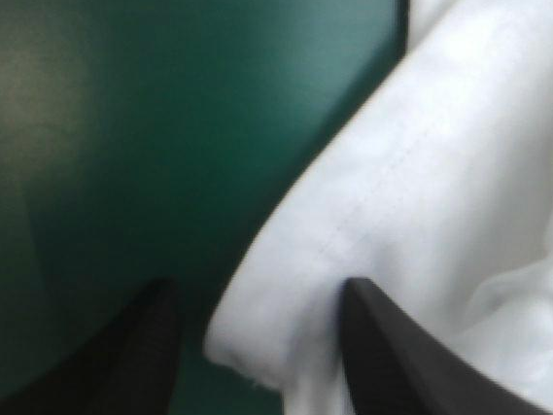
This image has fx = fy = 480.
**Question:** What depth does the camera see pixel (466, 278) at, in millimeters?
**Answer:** 127 mm

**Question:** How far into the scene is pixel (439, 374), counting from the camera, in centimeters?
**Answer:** 8 cm

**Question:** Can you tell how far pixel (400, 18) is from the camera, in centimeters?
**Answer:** 10 cm

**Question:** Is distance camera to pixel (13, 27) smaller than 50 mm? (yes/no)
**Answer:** no

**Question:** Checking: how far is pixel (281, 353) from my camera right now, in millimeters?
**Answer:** 125 mm

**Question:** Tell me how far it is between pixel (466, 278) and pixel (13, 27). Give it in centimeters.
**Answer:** 12 cm

